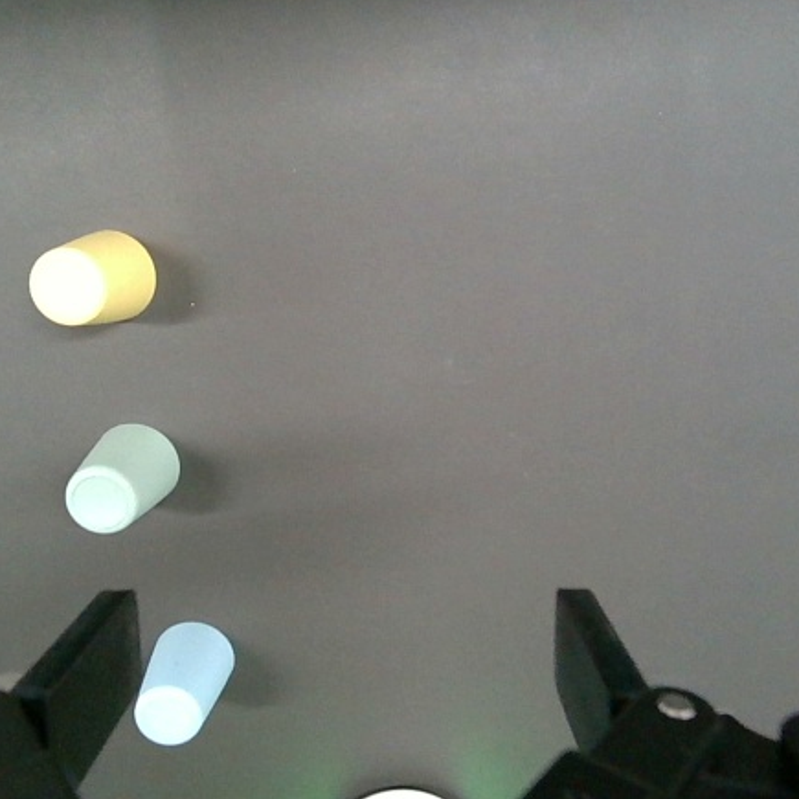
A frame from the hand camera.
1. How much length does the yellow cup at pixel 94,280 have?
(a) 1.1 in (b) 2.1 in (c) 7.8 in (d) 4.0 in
(d) 4.0 in
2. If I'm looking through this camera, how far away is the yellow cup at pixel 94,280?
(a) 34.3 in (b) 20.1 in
(b) 20.1 in
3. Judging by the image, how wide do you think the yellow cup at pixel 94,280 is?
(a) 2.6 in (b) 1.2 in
(a) 2.6 in
